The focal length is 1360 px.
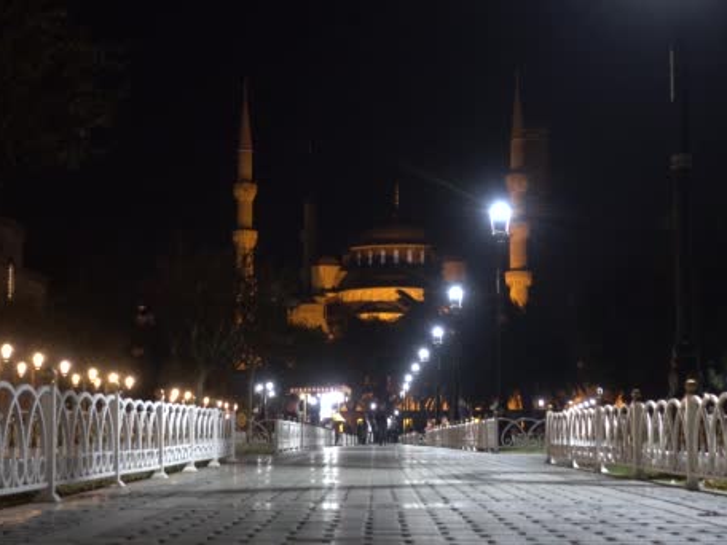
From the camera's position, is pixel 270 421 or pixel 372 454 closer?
pixel 372 454

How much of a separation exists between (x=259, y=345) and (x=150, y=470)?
2820 cm

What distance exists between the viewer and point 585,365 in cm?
6131

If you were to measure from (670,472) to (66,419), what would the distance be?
6.44m

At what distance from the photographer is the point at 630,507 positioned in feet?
35.1

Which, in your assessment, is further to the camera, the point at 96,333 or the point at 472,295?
the point at 472,295

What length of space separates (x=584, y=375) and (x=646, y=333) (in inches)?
192

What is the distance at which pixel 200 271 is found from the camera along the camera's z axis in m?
45.8

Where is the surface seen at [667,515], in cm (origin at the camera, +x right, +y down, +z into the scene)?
(216, 173, 970)

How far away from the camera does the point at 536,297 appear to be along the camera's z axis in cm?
7762

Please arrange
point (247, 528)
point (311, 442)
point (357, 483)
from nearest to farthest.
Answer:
point (247, 528) → point (357, 483) → point (311, 442)

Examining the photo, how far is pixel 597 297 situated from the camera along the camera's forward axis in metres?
61.1

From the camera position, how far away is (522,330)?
6832cm

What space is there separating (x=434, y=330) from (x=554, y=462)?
3844 centimetres

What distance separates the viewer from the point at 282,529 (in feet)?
28.2

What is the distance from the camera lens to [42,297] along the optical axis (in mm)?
61322

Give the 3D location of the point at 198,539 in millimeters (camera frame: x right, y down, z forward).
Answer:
(-955, 1545, 7890)

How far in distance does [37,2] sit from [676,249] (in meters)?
9.52

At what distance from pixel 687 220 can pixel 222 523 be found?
882 cm

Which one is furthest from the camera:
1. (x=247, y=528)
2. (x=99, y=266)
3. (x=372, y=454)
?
(x=99, y=266)

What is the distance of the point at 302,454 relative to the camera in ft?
119

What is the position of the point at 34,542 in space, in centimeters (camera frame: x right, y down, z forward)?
(-189, 155, 784)

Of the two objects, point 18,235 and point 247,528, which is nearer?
point 247,528
